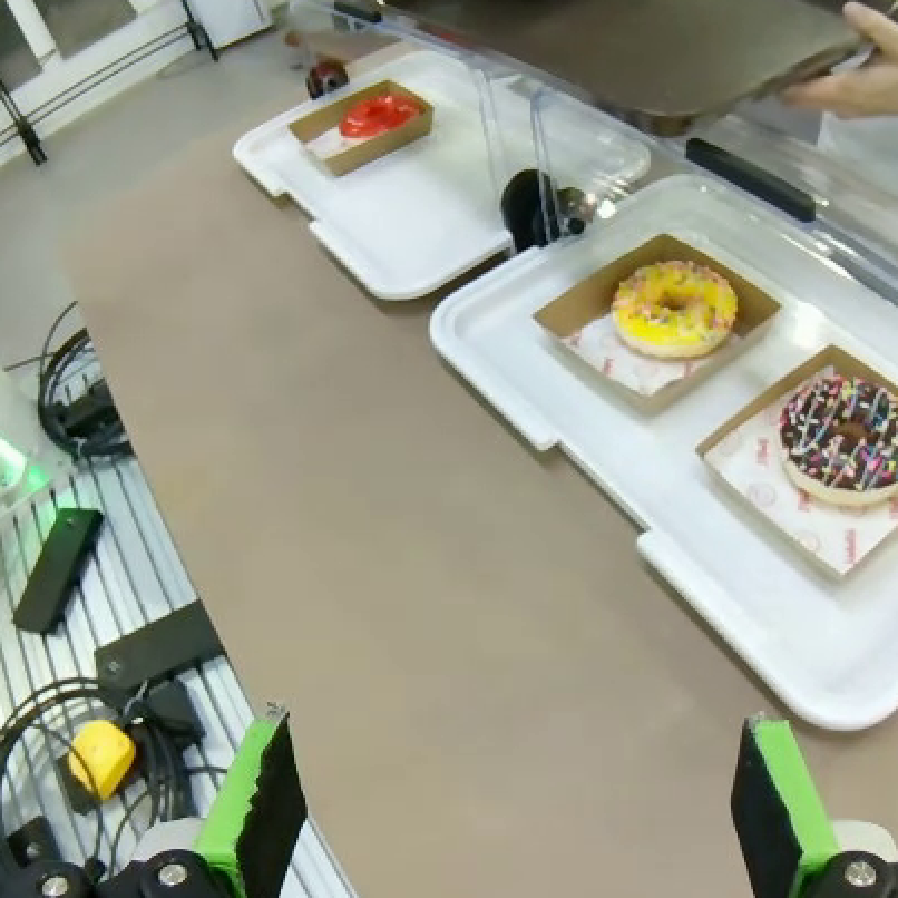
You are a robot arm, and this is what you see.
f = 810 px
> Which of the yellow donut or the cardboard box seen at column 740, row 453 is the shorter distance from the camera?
the cardboard box
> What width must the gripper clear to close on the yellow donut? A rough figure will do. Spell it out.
nine centimetres
